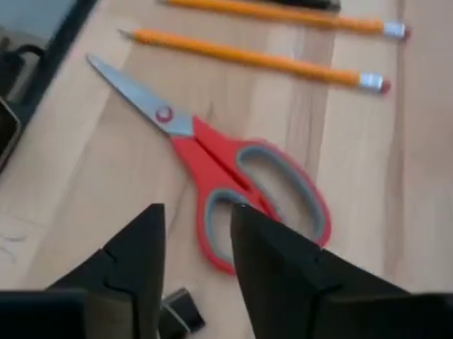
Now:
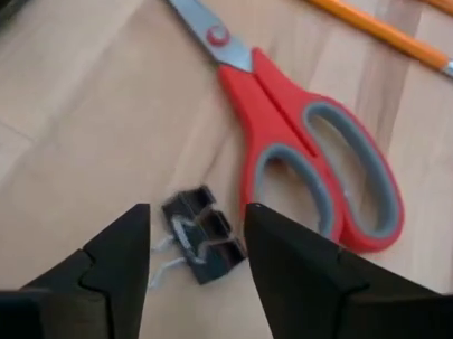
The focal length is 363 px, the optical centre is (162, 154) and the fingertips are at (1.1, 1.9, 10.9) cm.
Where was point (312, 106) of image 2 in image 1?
[243, 151]
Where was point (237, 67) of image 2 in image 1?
[183, 134]
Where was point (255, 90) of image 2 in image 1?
[197, 149]
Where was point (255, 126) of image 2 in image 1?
[200, 178]
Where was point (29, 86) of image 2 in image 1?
[38, 188]
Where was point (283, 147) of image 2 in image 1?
[222, 188]
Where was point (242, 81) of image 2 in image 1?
[187, 144]
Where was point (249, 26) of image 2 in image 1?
[190, 96]
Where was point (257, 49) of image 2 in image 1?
[195, 116]
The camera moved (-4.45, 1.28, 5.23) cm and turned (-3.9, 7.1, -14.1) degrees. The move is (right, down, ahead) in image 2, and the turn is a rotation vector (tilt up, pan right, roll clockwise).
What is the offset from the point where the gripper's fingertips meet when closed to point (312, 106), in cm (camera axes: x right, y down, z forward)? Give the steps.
Same point in image 1: (243, 151)
Lens distortion: small
Corrected for the turn = (243, 151) rotated by (3.9, -7.1, 14.1) degrees = (199, 141)
Shift in x = 199 - 312 = -113 px
Pixels from centre = 199 - 162 = 37 px
Depth = (focal length * move right - pixels from centre * move ahead) / shift = (363 * (-4.45) - 37 * 5.23) / (-113) = (-1615.35 - 193.51) / (-113) = -1808.86 / (-113) = 16.0 cm
Right of the camera = (x - centre x) * depth / focal length = (312 - 162) * 16.0 / 363 = 6.6 cm
Down from the camera = (y - centre y) * depth / focal length = (106 - 154) * 16.0 / 363 = -2.1 cm
From the fingertips = (right, down, depth) - fingertips = (6.6, -2.1, 16.0) - (1.1, 1.9, 10.9) = (5.5, -4.0, 5.1) cm
Would closing now pinch that exact spot? no
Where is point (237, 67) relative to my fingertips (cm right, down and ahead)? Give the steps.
Same point in image 1: (183, 134)
Lens distortion: small
Corrected for the turn = (183, 134) rotated by (3.9, -7.1, 14.1) degrees = (146, 110)
Shift in x = 146 - 237 = -91 px
Pixels from centre = 146 - 162 = -16 px
Depth = (focal length * move right - pixels from centre * move ahead) / shift = (363 * (-4.45) - (-16) * 5.23) / (-91) = (-1615.35 - (-83.68)) / (-91) = -1531.67 / (-91) = 16.8 cm
Right of the camera = (x - centre x) * depth / focal length = (237 - 162) * 16.8 / 363 = 3.5 cm
Down from the camera = (y - centre y) * depth / focal length = (67 - 154) * 16.8 / 363 = -4.0 cm
From the fingertips = (right, down, depth) - fingertips = (3.5, -4.0, 16.8) - (1.1, 1.9, 10.9) = (2.4, -5.9, 5.9) cm
Would closing now pinch that exact spot? no
